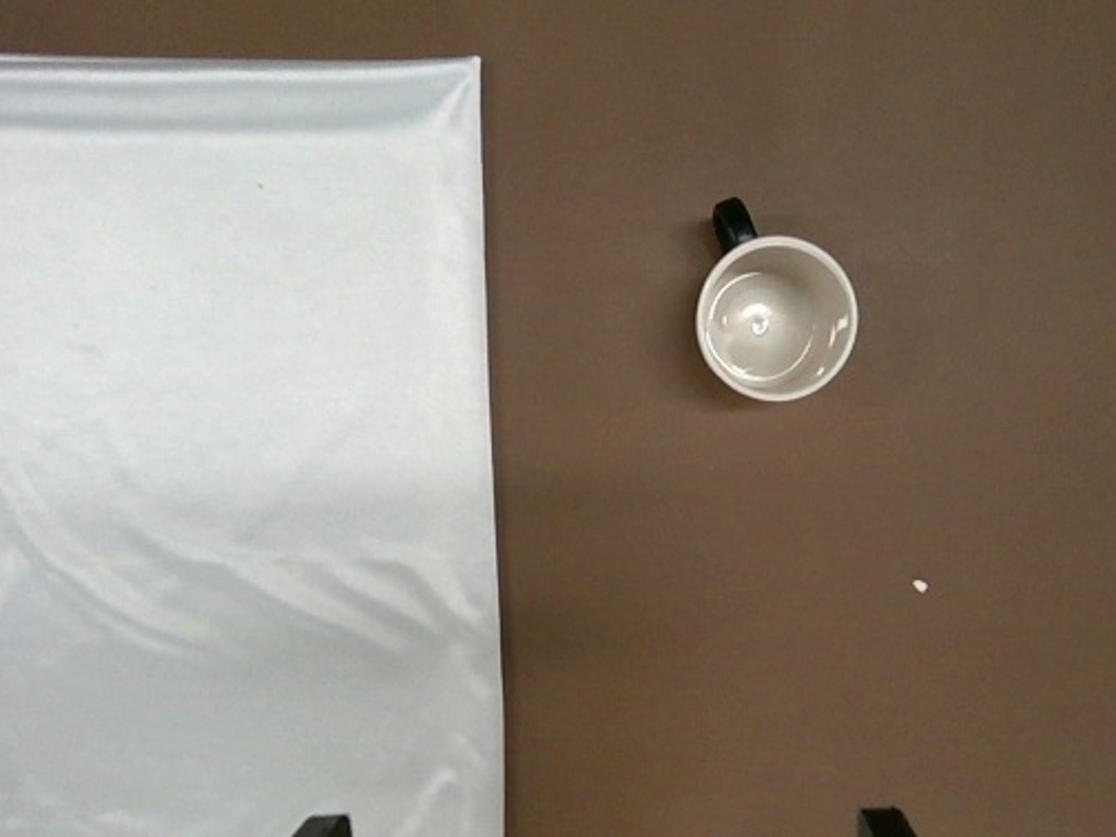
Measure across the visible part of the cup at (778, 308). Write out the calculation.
Actual span ≈ 10.3 cm
Opposite edges: (763, 400), (790, 238)
Span in the image = √((790 − 763)² + (400 − 238)²) = 164 px
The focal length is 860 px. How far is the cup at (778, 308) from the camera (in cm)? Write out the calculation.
Depth = focal length × actual span / span in the image = 860 × 10.3 / 164 = 54.0 cm
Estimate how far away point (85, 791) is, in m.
0.634
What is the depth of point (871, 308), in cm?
58.4
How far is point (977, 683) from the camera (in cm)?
62.3
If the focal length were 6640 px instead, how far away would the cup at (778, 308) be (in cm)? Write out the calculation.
Depth = focal length × actual span / span in the image = 6640 × 10.3 / 164 = 417.0 cm
